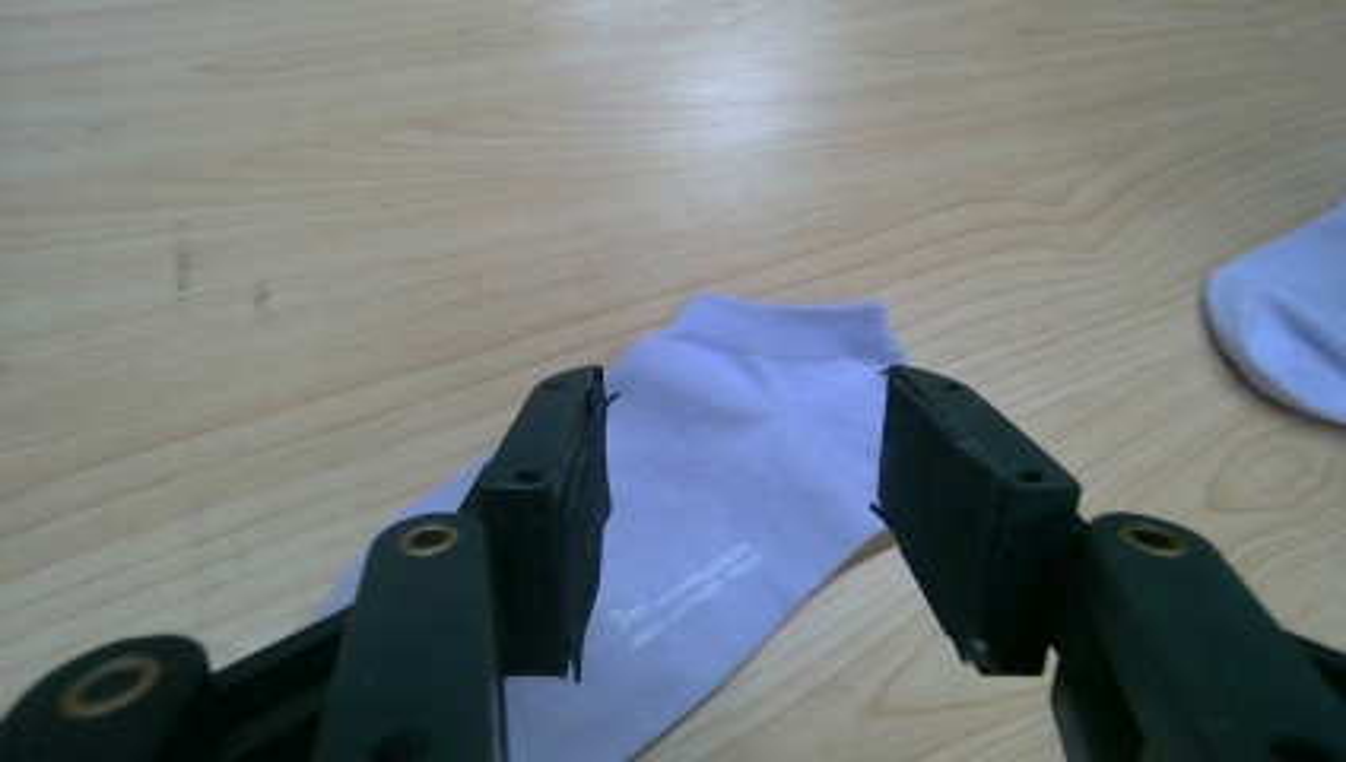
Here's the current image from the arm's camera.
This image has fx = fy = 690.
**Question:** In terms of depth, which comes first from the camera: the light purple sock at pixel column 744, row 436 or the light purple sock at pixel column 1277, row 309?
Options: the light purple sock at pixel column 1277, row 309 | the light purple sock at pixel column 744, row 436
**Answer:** the light purple sock at pixel column 744, row 436

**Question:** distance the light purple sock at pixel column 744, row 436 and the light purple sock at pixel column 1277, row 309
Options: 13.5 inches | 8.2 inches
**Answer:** 8.2 inches

